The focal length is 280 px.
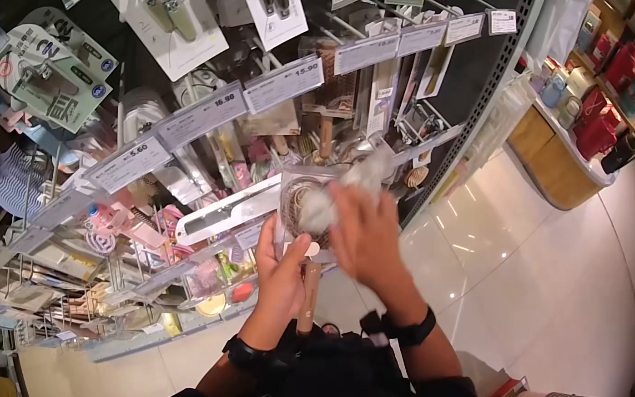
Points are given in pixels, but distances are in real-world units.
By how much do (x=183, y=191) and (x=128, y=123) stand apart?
0.709 ft

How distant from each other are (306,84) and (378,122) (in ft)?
0.94

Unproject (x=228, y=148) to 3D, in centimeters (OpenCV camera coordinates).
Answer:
(-17.5, -10.0, 53.1)

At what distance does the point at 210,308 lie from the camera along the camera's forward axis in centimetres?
120.0

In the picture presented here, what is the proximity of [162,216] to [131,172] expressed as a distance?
412 mm

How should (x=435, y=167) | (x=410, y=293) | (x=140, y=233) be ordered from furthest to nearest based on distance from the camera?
(x=435, y=167), (x=140, y=233), (x=410, y=293)

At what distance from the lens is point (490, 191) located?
2474 mm

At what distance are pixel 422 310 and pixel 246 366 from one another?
24.2 cm

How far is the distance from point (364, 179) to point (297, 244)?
11.3cm

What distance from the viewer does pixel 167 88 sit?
0.39 meters

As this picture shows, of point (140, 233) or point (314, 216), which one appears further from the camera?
point (140, 233)

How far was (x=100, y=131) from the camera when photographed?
0.35 metres

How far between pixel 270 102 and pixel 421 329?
0.34m

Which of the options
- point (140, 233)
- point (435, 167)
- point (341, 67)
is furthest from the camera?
point (435, 167)

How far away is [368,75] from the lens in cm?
44.5

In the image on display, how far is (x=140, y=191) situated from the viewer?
19.42 inches

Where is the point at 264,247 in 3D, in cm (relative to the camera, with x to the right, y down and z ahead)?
(-6.8, 6.2, 35.1)

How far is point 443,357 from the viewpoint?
12.62 inches

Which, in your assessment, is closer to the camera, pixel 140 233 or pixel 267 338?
pixel 267 338

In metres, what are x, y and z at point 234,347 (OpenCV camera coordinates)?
(-0.104, 0.196, 0.318)

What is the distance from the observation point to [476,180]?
2.49 metres

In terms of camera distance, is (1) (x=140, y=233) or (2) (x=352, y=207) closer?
(2) (x=352, y=207)

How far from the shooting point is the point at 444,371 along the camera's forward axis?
1.033 feet
